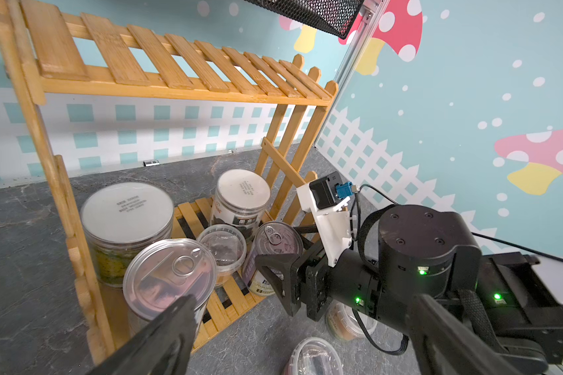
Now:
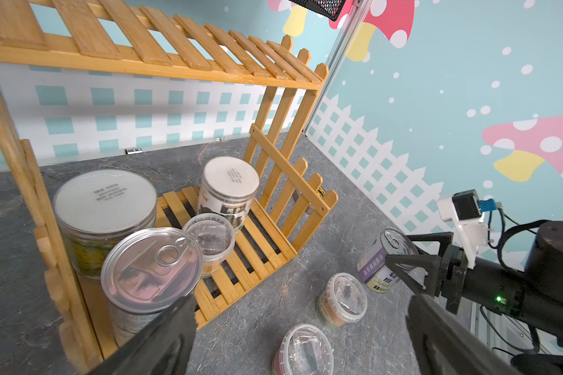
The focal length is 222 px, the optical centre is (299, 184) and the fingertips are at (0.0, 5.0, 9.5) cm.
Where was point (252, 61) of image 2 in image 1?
[266, 81]
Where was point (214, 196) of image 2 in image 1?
[227, 207]
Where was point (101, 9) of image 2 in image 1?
[132, 39]
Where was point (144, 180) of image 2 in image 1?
[162, 192]
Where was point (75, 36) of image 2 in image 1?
[111, 66]
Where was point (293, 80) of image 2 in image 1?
[304, 98]
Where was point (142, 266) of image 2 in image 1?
[160, 276]
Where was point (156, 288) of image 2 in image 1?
[172, 297]
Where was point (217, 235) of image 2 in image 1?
[229, 246]
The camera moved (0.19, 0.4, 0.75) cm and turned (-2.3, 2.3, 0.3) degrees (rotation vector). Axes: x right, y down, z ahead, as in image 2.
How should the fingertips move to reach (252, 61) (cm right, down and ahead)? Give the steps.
Match in image 1: (266, 81)
Lens distortion: small
Without the rotation = (266, 81) rotated by (2.3, -2.3, -0.3) degrees = (256, 69)
Disparity in y = 69 - 61 = 8 px, too small to triangulate
Depth by eye ≈ 23.3 cm
Right of the camera ≈ -4.9 cm
Down from the camera ≈ -12.1 cm
From the fingertips = (right, down, depth) - fingertips = (-4.9, -12.1, 23.3) - (0.0, 5.0, 9.5) = (-4.9, -17.1, 13.8) cm
Between the fingers? no
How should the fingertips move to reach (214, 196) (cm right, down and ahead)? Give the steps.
Match in image 1: (227, 207)
Lens distortion: small
Without the rotation = (227, 207) rotated by (2.3, -2.3, -0.3) degrees = (217, 199)
Disparity in x = 217 - 214 = 3 px, too small to triangulate
Depth by eye ≈ 31.4 cm
Right of the camera ≈ -12.0 cm
Down from the camera ≈ 1.5 cm
From the fingertips = (right, down, depth) - fingertips = (-12.0, 1.5, 31.4) - (0.0, 5.0, 9.5) = (-12.0, -3.5, 21.9) cm
Between the fingers? no
